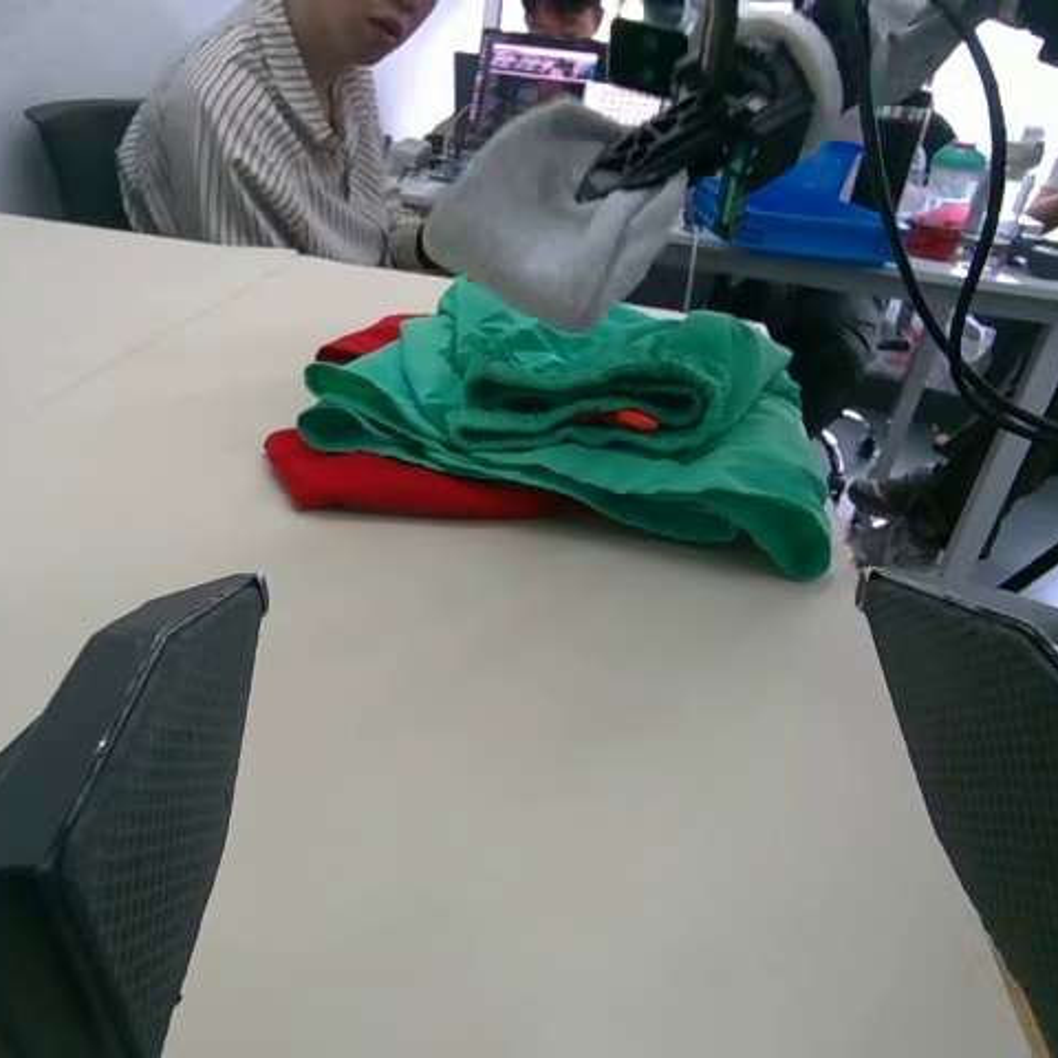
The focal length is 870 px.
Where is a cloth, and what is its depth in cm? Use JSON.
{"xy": [571, 247], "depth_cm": 38.8}
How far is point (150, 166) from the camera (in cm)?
96.3
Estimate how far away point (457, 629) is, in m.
0.301
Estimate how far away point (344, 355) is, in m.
0.521
